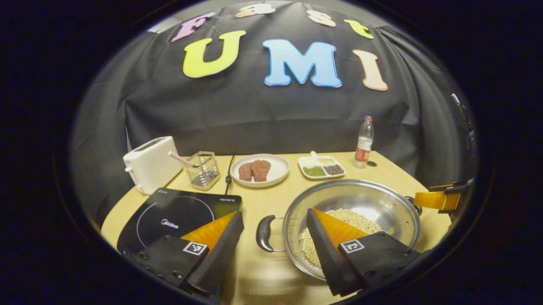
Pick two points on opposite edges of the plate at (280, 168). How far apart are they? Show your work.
True size ~ 22.4 cm
Edge pixels: (230, 170), (289, 170)
Apparent size = 289 - 230 = 59 px
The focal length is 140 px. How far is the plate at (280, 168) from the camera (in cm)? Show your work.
Distance = focal length * true size / apparent size = 140 * 22.4 / 59 = 53.2 cm
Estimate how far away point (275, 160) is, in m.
0.574
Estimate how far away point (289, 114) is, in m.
0.599
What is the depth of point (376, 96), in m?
0.520
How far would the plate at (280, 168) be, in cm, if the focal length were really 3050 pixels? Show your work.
Distance = focal length * true size / apparent size = 3050 * 22.4 / 59 = 1158.0 cm
